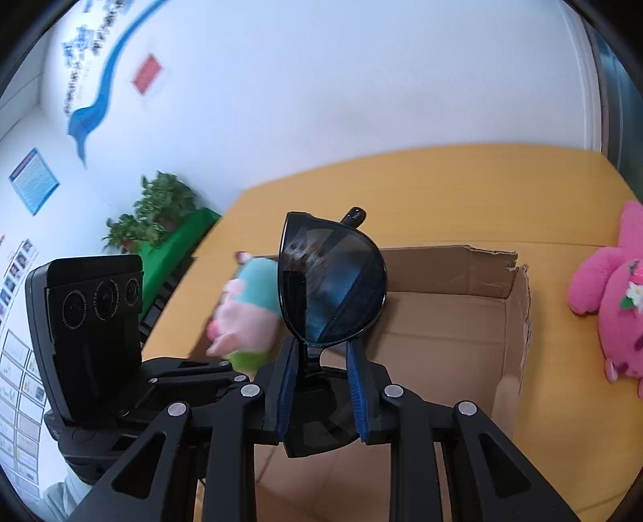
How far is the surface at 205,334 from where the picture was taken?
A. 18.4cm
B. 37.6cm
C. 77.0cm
B.
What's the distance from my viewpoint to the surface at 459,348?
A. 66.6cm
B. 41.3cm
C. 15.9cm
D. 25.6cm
D.
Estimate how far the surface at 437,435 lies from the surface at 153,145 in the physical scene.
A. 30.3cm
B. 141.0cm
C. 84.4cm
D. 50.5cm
B.
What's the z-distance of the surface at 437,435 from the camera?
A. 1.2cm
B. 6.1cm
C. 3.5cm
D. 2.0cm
B.
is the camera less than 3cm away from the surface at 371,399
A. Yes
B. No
B.
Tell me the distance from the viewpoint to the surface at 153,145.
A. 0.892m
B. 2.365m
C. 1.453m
A.
